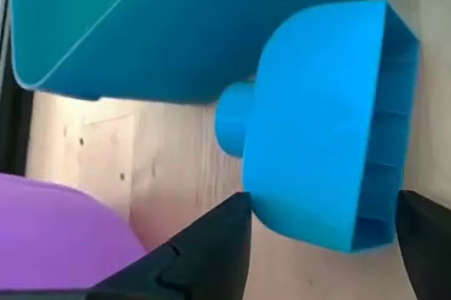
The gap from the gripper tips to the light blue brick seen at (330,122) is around 2.5 centimetres.
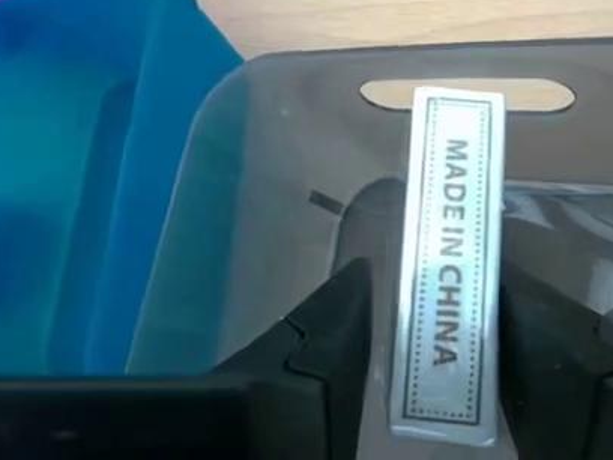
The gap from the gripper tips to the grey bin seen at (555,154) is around 6.7 centimetres.
